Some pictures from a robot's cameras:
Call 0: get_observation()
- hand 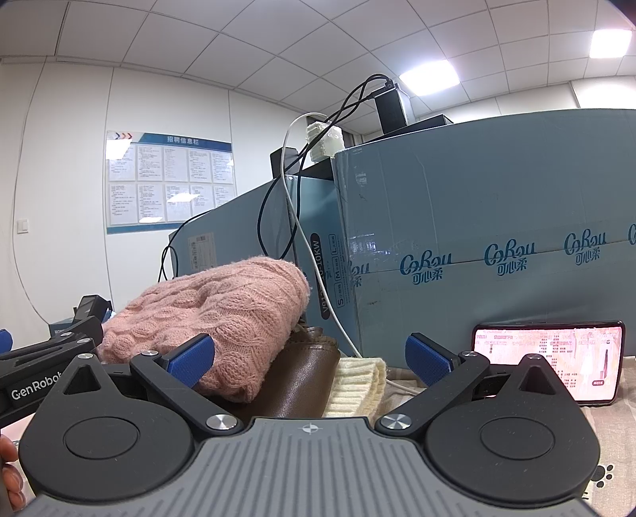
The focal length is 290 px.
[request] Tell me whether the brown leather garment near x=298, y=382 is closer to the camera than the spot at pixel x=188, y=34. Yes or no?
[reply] Yes
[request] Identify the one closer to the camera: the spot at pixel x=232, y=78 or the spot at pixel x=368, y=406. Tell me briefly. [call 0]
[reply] The spot at pixel x=368, y=406, I think.
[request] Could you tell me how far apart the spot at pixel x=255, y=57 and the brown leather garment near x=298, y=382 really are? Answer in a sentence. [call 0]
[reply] It comes to 2.59m.
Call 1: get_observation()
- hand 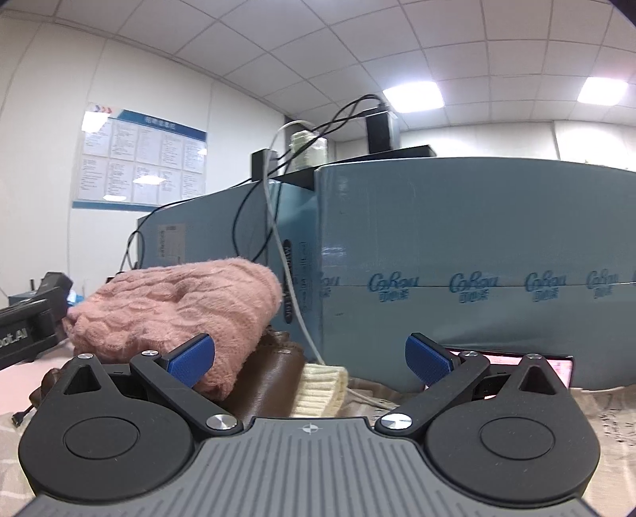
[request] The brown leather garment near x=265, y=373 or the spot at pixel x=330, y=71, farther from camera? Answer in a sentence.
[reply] The more distant is the spot at pixel x=330, y=71.
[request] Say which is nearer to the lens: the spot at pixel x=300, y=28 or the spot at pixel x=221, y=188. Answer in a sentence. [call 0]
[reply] The spot at pixel x=300, y=28 is the nearer one.
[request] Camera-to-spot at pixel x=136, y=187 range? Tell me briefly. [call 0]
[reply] Somewhere near 1.79m.
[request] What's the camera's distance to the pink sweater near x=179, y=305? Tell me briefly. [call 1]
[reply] Looks like 0.21m.
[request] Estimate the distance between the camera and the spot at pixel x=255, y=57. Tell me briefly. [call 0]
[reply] Somewhere near 2.00m.
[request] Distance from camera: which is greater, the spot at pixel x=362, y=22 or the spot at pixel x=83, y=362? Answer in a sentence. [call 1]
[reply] My answer is the spot at pixel x=362, y=22.
